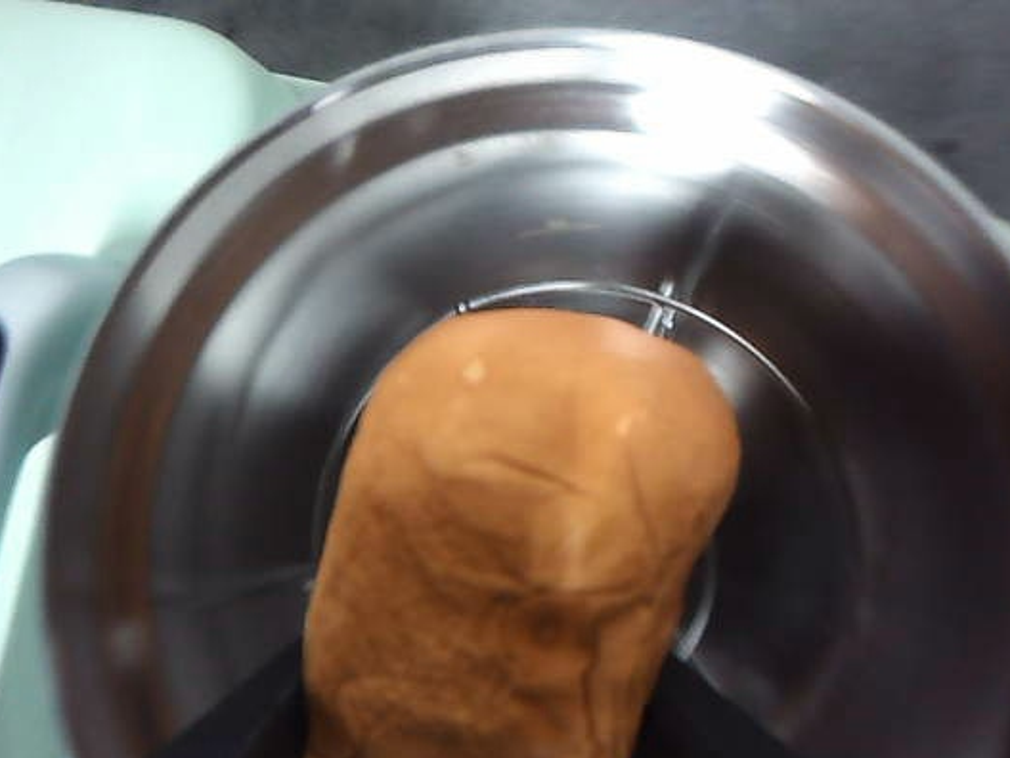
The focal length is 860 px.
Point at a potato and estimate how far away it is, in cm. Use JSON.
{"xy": [515, 596], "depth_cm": 8.8}
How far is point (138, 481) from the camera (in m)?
0.13
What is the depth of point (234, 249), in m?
0.13
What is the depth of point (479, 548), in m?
0.09
